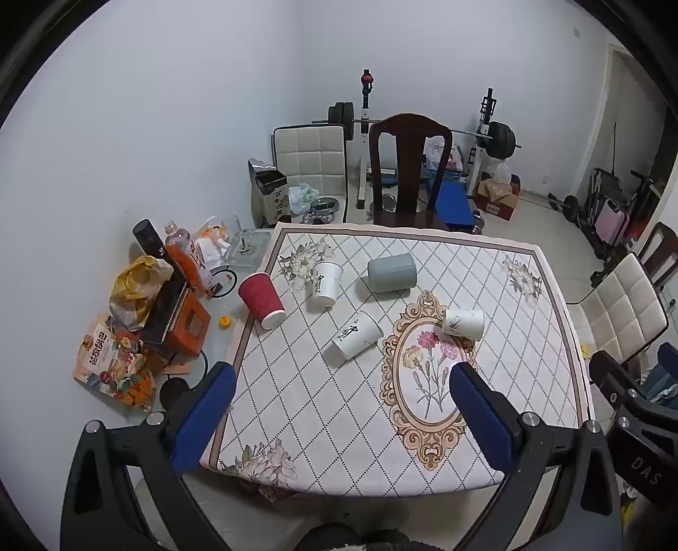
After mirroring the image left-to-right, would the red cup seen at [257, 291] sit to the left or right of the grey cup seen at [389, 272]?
right

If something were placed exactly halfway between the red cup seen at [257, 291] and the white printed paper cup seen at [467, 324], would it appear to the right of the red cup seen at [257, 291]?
yes

